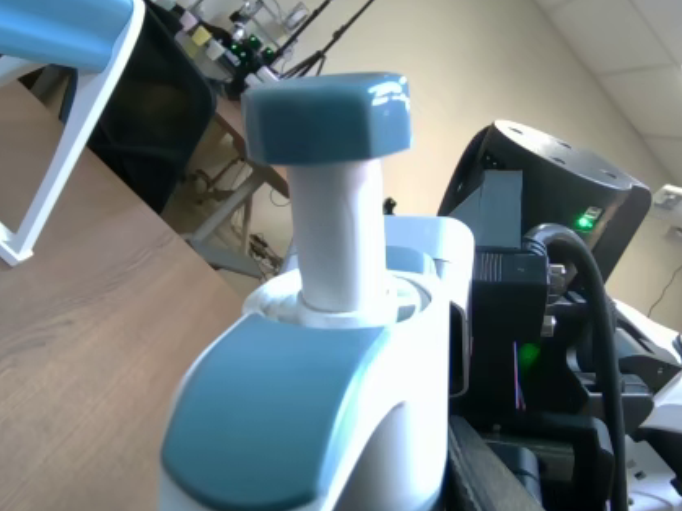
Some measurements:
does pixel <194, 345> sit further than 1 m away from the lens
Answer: no
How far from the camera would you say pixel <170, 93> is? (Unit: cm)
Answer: 101.5 cm
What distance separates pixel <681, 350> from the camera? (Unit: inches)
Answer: 13.2 in
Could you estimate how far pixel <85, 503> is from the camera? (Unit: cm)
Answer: 40.8 cm
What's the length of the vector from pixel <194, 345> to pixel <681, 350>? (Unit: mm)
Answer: 541 mm
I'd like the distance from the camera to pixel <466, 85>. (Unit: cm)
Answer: 396.9 cm
